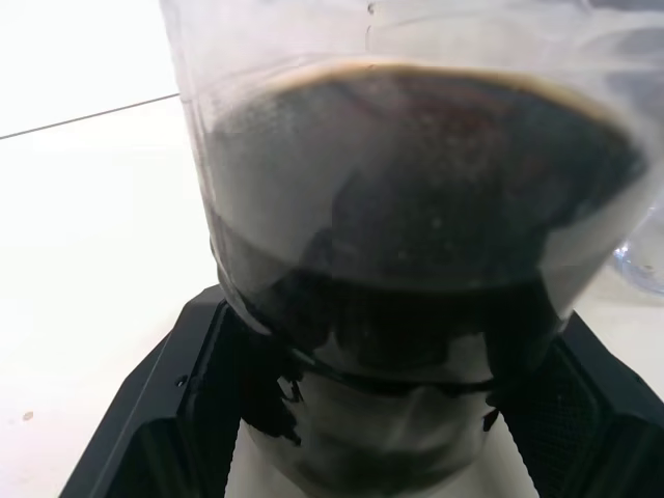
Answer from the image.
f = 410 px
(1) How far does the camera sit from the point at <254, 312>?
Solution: 68 mm
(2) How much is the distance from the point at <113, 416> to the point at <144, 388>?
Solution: 6 mm
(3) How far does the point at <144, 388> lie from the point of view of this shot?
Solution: 62 mm
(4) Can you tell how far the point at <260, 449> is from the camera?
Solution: 84 mm
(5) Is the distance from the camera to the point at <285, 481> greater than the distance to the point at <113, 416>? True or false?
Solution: true
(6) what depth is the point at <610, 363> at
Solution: 65 mm
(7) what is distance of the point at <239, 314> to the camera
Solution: 72 mm
